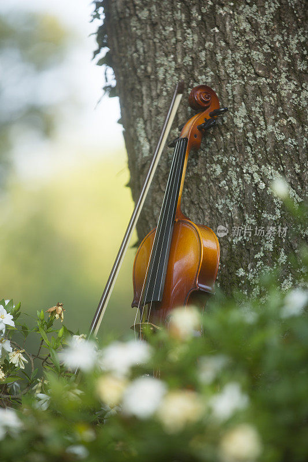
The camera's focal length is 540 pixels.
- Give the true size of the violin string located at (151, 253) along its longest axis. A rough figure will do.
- 0.33m.
